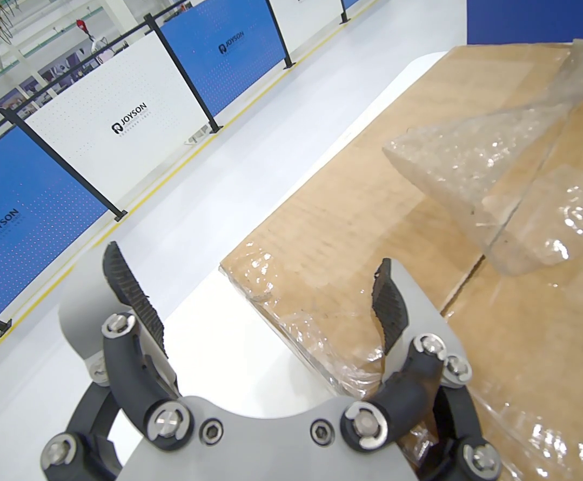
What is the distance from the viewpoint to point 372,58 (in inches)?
106.00

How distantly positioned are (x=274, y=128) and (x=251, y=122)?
1.504ft

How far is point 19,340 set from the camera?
67.92 inches

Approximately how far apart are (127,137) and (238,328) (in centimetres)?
275.2

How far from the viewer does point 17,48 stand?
4.607 m

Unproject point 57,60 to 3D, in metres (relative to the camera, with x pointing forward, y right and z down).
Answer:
(5.265, -5.364, -4.176)

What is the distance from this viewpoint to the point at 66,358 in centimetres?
143.1

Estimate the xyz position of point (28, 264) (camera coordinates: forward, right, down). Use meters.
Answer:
(1.998, -2.337, 0.199)

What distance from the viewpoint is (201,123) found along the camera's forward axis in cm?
285.6

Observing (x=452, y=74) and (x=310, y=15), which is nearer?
(x=452, y=74)

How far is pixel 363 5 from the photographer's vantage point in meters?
4.066

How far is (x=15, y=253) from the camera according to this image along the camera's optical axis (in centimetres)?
191.4

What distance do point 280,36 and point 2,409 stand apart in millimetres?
4446

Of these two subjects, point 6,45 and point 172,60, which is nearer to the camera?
point 172,60

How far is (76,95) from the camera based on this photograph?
196.4 centimetres

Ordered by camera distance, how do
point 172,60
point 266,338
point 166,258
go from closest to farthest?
point 266,338, point 166,258, point 172,60

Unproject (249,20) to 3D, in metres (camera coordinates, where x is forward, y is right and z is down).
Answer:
(2.886, -0.463, -2.484)

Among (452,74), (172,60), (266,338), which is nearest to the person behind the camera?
(452,74)

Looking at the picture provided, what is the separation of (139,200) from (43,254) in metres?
0.983

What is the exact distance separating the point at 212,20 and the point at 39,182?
90.66 inches

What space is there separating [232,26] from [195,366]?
138.98 inches

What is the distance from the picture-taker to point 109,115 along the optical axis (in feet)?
7.163

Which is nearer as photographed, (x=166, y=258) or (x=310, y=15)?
(x=166, y=258)
